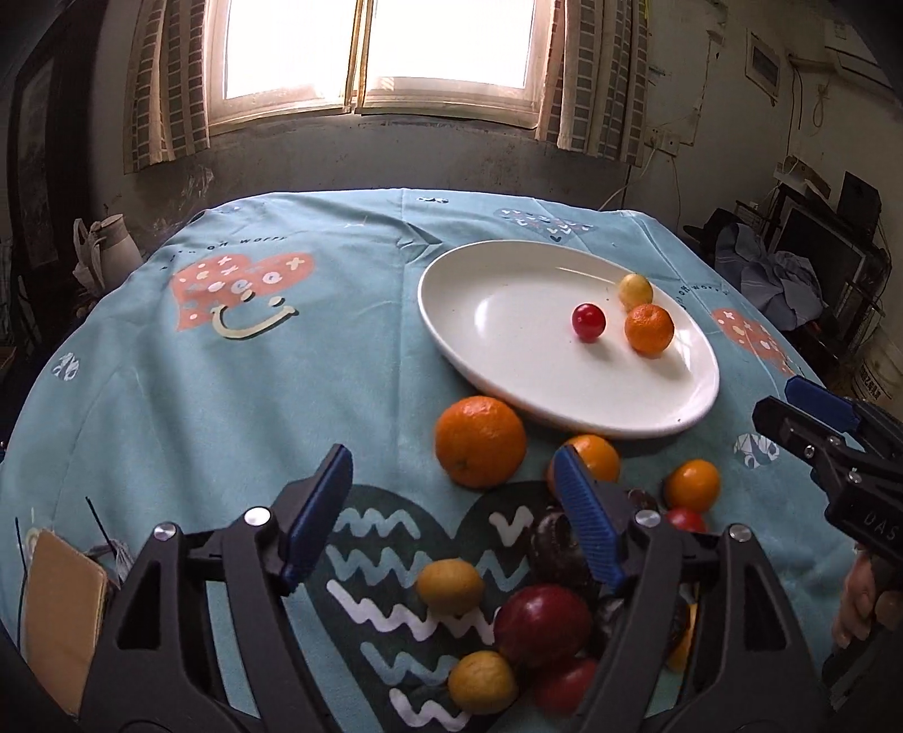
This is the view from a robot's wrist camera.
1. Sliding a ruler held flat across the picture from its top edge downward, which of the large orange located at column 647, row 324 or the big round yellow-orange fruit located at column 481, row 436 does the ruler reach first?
The large orange.
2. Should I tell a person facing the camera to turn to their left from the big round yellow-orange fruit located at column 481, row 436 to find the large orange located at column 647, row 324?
Yes.
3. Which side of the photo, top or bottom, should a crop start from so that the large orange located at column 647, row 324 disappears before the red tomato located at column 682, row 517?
Top.
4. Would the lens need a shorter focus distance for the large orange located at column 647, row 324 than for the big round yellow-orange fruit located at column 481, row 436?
No.
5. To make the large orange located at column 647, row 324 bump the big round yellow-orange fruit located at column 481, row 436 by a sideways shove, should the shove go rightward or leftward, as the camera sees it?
Leftward.
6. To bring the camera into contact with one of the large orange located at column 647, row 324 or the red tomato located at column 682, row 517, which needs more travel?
The large orange.
